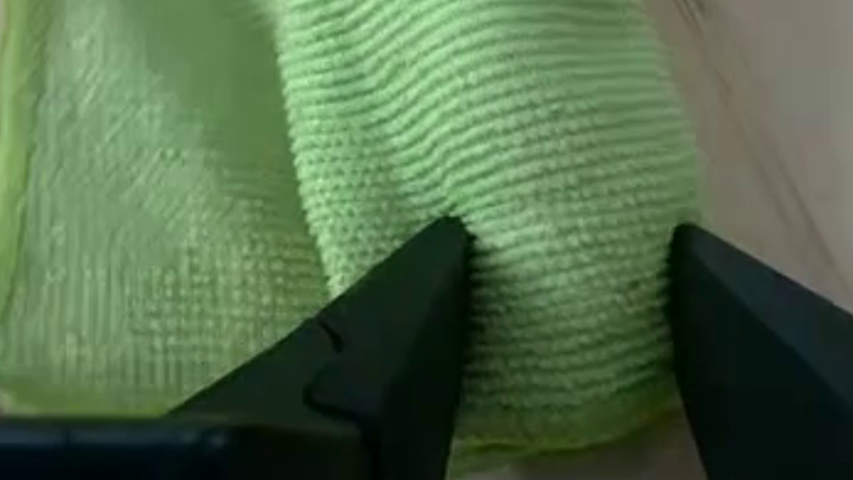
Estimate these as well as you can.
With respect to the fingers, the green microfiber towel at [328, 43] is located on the left.
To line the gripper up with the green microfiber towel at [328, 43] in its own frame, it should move 1.4in left and 1.1in up.
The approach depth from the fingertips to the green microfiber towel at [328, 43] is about 0.6in.
